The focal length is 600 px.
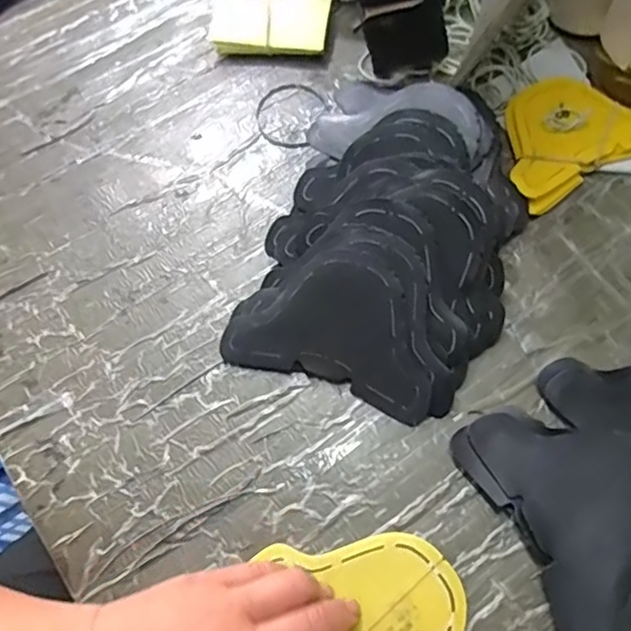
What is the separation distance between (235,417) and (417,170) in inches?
7.67

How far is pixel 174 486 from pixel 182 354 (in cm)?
8.5

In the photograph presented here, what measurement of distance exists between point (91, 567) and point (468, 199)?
308mm

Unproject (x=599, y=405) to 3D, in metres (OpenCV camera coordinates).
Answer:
(0.171, 0.054, 0.352)

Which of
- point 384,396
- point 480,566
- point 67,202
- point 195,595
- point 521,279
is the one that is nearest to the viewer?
point 195,595

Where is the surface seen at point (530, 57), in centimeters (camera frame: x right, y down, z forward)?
(17.1, -20.4, 47.9)

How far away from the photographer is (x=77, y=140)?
1.573 feet

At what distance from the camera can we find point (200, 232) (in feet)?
1.436

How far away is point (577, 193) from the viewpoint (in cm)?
42.7

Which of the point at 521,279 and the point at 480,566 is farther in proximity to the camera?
the point at 521,279

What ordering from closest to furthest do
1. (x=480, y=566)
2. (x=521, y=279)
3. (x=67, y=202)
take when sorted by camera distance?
(x=480, y=566) < (x=521, y=279) < (x=67, y=202)

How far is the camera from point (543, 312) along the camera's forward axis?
15.34 inches

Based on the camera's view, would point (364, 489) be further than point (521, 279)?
No

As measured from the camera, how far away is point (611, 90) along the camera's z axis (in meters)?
0.469

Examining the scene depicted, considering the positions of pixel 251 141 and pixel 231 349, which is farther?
pixel 251 141

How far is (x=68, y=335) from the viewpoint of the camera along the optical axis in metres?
0.405

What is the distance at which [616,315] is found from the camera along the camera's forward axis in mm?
383

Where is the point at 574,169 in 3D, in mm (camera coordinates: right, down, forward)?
(183, -104, 424)

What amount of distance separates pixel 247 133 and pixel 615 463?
34.5 cm

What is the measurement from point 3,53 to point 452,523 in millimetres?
509

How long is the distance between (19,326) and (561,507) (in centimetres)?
35.7

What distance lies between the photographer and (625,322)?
380 millimetres

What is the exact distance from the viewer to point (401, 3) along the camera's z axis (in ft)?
1.446
